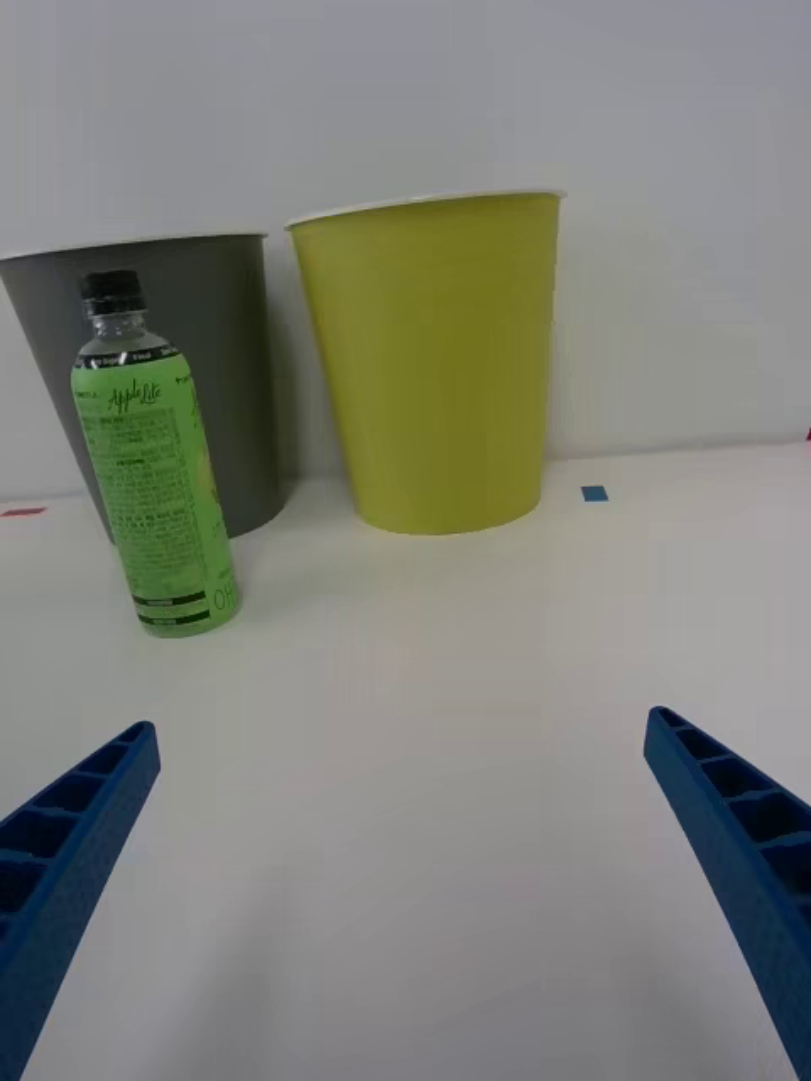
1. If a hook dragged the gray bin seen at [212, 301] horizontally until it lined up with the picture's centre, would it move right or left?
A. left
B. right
B
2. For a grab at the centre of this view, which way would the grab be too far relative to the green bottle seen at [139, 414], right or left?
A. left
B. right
B
